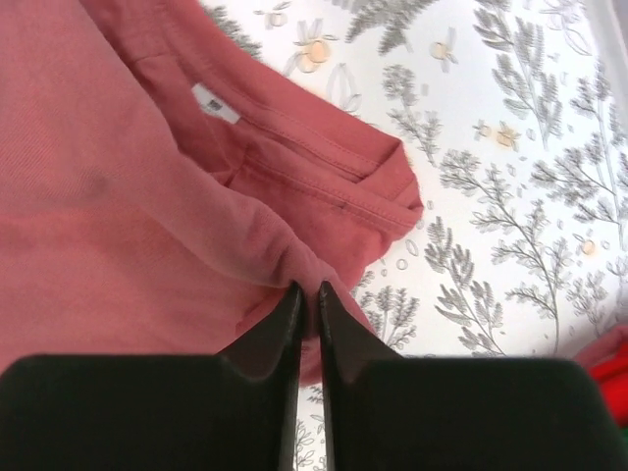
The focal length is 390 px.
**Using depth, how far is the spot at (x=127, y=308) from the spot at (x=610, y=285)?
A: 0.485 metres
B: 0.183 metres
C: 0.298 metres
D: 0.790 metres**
C

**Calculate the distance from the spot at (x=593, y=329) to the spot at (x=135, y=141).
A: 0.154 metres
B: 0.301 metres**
B

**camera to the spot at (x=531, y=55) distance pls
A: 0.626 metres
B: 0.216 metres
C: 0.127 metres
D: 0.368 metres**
B

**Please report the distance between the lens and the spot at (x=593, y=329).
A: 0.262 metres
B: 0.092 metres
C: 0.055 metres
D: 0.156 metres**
A

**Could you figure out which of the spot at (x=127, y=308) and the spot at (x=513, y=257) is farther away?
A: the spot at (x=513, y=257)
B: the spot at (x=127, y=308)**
A

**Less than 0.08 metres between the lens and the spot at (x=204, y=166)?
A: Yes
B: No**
B

